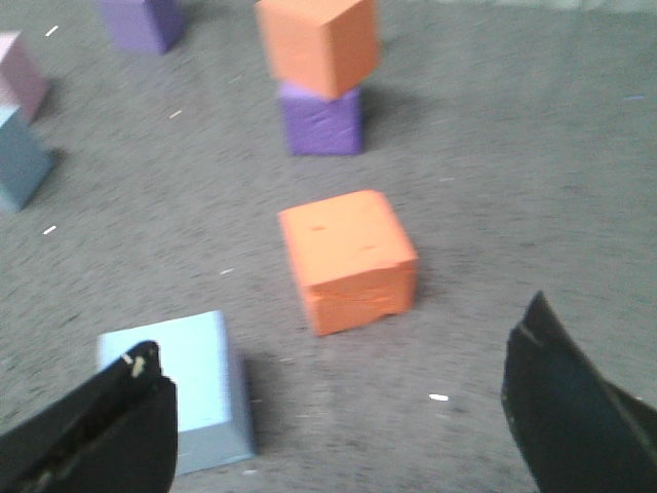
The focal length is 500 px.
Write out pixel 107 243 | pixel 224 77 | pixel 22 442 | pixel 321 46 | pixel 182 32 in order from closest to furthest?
pixel 22 442, pixel 321 46, pixel 107 243, pixel 224 77, pixel 182 32

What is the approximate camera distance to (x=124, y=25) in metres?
0.527

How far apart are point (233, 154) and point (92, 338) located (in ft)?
0.620

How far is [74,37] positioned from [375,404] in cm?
53.5

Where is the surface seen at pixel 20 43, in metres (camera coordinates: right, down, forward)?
(-0.283, -0.177, 0.472)

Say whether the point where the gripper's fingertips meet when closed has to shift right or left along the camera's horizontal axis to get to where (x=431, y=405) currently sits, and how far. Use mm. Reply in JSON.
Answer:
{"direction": "right", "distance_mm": 58}

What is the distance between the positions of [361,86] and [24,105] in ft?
1.033

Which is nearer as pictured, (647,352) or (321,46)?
(647,352)

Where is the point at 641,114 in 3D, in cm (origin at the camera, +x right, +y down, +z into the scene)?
(27.7, -10.5, 44.7)

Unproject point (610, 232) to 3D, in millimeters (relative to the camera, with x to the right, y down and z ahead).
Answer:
(203, -1, 364)

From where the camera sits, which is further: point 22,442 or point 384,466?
point 384,466

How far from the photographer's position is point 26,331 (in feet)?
1.093

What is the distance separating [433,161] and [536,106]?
0.122m

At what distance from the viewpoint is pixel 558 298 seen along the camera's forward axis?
0.331 m

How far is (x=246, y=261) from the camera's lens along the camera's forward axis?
0.363 metres

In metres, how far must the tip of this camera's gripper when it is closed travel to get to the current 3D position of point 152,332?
0.175

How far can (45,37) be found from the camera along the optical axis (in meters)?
0.584

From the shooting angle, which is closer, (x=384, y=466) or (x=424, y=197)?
(x=384, y=466)

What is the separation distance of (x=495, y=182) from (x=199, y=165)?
244 mm

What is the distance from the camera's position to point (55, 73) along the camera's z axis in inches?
21.02

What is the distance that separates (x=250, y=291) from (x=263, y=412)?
84 millimetres

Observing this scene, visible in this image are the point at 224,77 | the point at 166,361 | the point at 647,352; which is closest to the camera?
the point at 166,361

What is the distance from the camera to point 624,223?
369 millimetres

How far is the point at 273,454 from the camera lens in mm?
278

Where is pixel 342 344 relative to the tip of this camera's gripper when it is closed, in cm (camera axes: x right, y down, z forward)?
(0.8, 3.7, 20.1)

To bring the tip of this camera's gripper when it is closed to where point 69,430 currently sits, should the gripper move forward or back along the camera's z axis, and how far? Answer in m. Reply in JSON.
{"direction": "back", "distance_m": 0.038}

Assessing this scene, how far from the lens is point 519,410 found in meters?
0.107
